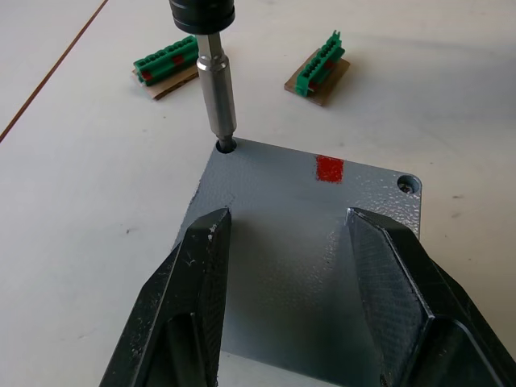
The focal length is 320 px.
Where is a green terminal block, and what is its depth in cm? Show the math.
Location: (180, 56)
Edges: (162, 49), (173, 72)
Size in the image = √((173 - 162)² + (72 - 49)²) = 25 px
Actual size ≈ 1.5 cm
Depth = focal length × actual size / size in the image = 320 × 1.5 / 25 = 19.2 cm
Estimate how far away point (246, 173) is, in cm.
10.2
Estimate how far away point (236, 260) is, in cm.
9.2
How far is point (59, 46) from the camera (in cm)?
23.1
